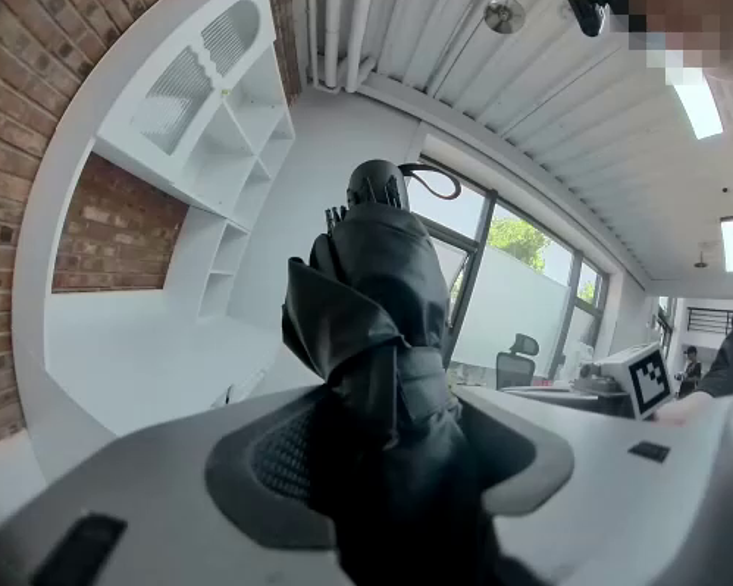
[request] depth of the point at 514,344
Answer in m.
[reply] about 1.75 m
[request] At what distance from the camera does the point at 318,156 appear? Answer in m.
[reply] about 1.46 m
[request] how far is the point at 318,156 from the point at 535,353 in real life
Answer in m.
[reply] about 2.55 m
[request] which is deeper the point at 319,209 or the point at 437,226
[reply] the point at 437,226
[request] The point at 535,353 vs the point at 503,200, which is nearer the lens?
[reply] the point at 535,353
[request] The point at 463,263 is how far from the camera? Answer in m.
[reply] about 2.03 m
